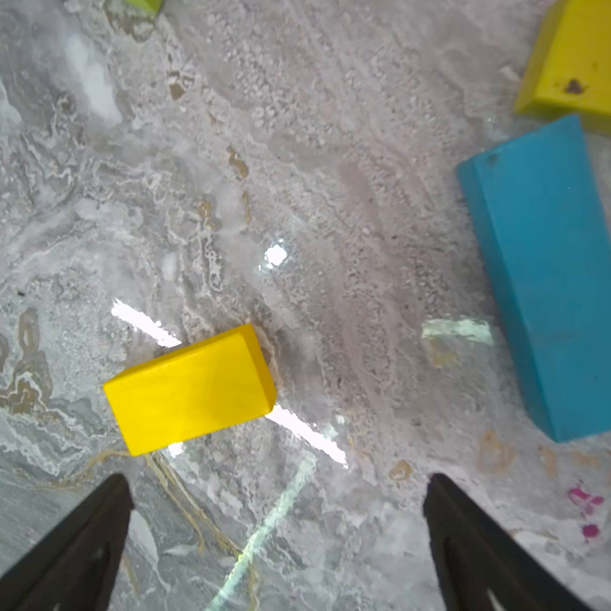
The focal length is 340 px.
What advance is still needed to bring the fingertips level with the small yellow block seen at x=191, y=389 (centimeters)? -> Roughly 3.7 centimeters
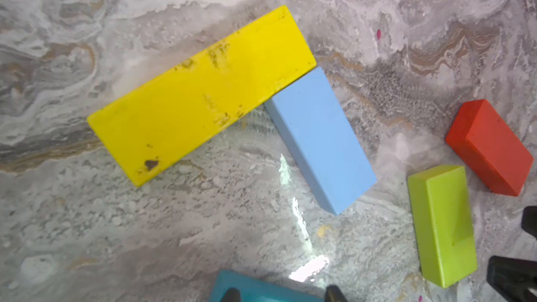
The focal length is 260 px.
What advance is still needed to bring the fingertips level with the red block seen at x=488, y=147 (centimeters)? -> Roughly 8.0 centimeters
